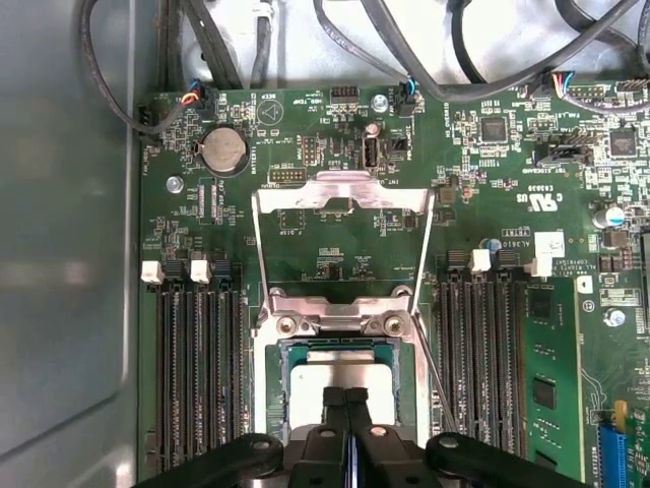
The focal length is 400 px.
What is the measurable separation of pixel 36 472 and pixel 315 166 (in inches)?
5.82

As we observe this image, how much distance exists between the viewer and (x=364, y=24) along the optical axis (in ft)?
0.66

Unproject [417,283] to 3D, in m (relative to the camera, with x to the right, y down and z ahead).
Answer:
(0.036, 0.013, 0.151)

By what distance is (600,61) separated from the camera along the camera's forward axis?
19.5 centimetres

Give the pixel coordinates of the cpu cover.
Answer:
[340,191]

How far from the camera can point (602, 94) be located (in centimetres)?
18.3

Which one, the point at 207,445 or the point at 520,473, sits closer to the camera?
the point at 520,473

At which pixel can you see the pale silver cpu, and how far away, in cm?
(311, 381), 16.8 cm

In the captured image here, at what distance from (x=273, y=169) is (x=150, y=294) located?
0.08 m

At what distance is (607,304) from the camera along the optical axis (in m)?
0.18

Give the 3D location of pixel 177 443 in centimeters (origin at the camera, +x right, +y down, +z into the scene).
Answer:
(-6.4, 8.5, 17.5)

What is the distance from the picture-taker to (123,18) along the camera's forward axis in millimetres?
174

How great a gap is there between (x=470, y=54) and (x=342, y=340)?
0.498ft

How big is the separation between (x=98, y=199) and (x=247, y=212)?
0.196 feet

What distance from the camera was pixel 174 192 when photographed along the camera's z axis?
183 millimetres

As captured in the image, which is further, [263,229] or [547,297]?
[263,229]

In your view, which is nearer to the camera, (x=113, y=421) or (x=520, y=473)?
(x=520, y=473)

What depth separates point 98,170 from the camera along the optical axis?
0.512 feet

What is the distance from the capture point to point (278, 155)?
18.4 cm
